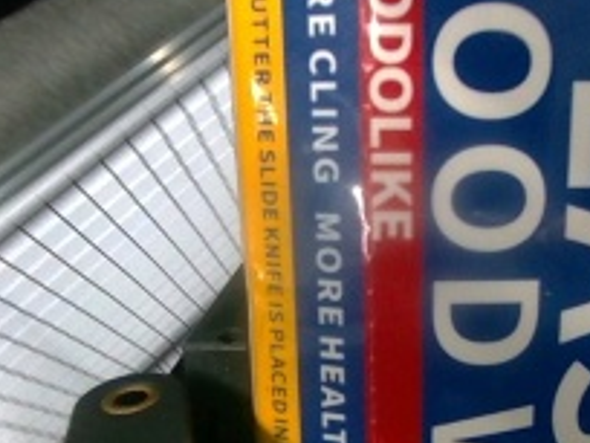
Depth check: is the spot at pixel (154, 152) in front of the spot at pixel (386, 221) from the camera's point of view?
no
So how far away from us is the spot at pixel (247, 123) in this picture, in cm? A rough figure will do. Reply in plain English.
Depth: 7 cm.
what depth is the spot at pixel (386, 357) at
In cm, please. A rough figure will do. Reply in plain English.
Somewhere near 7 cm.
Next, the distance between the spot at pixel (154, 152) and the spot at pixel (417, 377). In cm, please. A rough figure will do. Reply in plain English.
Somewhere around 40 cm.
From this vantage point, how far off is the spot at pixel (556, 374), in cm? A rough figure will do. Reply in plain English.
I'd say 6 cm.
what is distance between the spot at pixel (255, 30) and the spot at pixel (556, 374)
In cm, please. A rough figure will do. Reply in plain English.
About 5 cm.
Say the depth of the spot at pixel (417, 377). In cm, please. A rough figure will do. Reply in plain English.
It's roughly 7 cm from the lens.
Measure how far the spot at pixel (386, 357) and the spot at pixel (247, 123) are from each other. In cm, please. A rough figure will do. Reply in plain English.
It's about 3 cm.
